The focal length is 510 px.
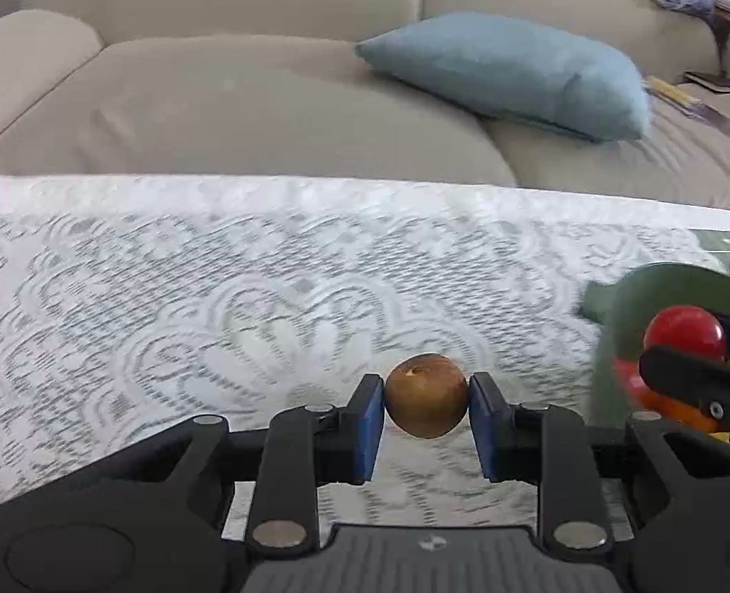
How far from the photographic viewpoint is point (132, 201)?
1.429 ft

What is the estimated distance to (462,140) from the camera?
0.65 meters

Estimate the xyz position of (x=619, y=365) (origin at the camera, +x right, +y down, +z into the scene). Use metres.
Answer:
(0.121, 0.035, 0.222)

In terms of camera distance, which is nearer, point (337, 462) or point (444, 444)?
point (337, 462)

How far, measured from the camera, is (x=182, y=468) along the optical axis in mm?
80

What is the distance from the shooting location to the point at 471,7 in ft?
3.51

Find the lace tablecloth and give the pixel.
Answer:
[155, 286]

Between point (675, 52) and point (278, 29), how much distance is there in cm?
111.8

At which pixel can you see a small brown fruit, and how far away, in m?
(426, 394), 0.140 m

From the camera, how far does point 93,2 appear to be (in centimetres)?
92.2

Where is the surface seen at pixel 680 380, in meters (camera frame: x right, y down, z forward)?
(0.100, 0.029, 0.141)

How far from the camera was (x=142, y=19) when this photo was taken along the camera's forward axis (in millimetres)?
966

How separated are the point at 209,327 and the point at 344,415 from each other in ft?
0.77

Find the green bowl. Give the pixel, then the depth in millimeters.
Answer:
[669,286], 299 millimeters

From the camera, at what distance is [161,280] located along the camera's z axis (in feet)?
1.18

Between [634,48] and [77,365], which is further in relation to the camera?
[634,48]

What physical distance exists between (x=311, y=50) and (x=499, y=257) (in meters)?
0.61

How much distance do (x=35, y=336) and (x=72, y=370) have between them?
0.156 ft

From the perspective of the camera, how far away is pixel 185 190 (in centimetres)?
46.3
